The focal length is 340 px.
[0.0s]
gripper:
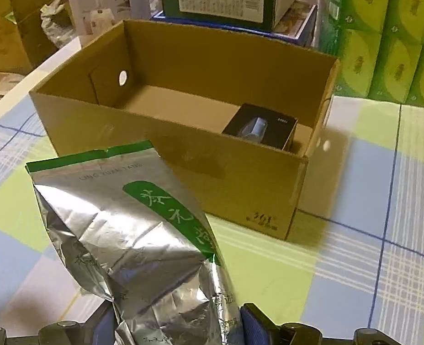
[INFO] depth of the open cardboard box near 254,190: 13.2 inches
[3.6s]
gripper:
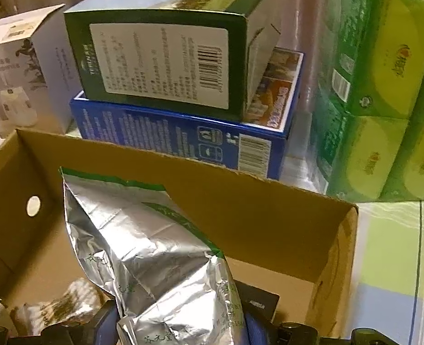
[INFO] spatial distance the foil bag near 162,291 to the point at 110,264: 0.9 inches
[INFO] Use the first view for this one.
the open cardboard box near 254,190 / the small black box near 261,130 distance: 4.8 inches
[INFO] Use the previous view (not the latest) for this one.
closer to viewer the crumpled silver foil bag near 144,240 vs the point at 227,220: the crumpled silver foil bag near 144,240
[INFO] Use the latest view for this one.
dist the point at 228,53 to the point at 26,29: 11.2 inches
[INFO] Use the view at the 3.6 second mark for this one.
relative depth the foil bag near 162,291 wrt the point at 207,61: -8.0 inches
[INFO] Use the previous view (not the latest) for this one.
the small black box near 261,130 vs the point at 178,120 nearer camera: the small black box near 261,130
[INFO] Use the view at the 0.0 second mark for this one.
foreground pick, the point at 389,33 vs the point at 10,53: the point at 389,33
